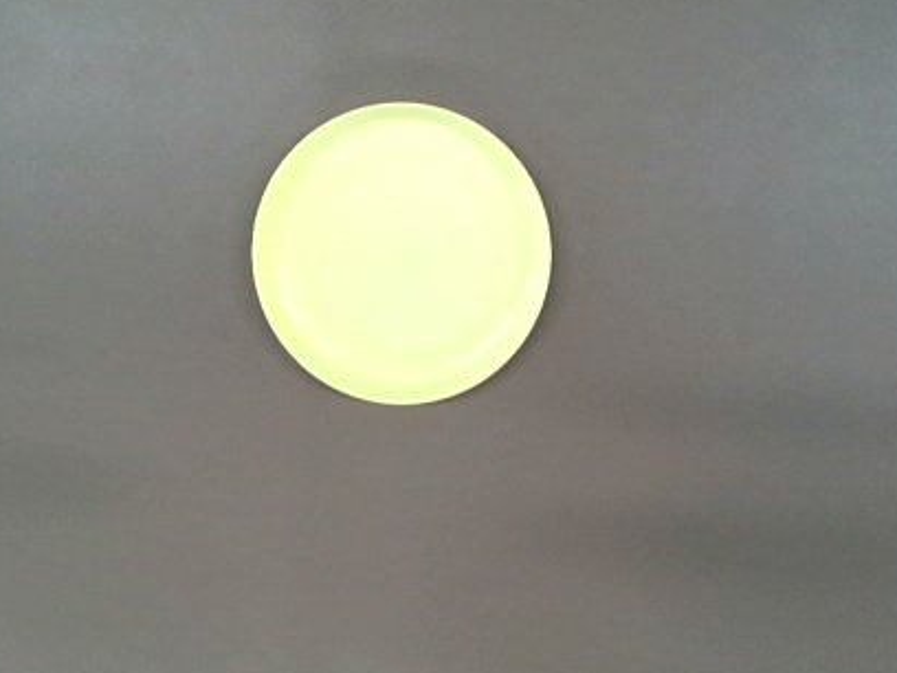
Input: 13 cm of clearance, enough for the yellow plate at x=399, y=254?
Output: No.
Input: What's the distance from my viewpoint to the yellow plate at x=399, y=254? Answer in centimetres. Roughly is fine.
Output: ~54 cm.
